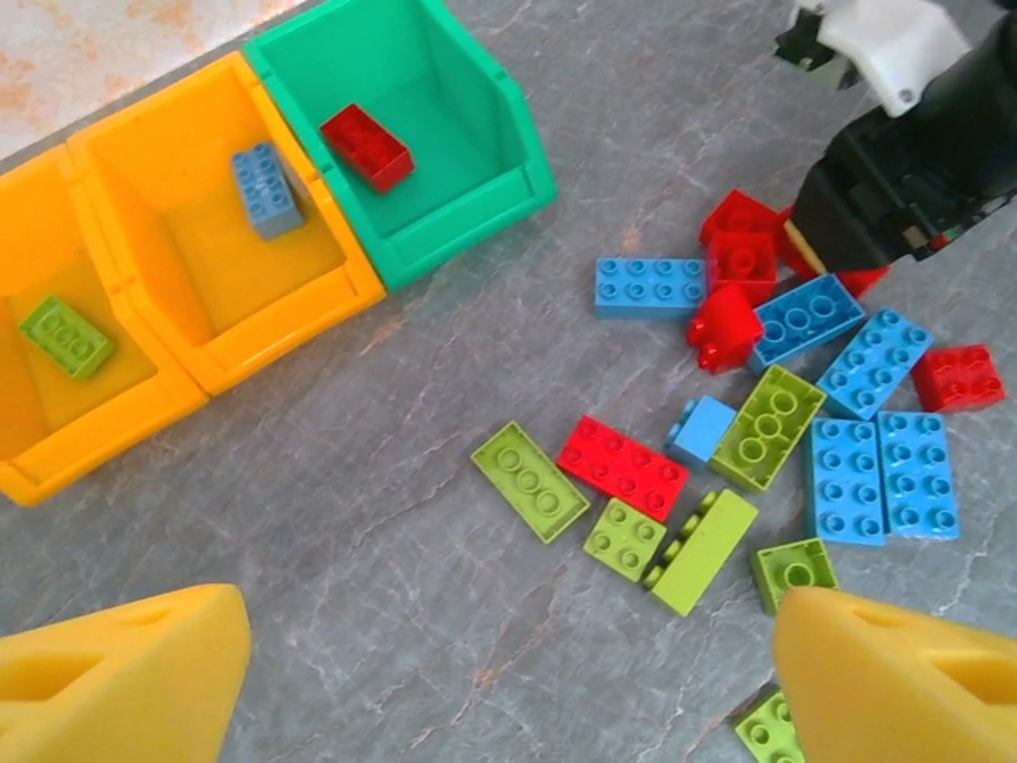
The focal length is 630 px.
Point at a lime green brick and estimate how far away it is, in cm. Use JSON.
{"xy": [534, 480], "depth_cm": 34.6}
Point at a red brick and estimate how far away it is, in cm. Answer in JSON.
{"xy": [366, 147], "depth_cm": 42.2}
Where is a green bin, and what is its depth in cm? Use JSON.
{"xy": [477, 199], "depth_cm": 37.0}
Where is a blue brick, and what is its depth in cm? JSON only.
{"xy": [267, 188], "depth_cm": 41.6}
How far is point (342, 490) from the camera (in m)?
0.364
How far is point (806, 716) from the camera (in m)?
0.085
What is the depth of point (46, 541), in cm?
37.5
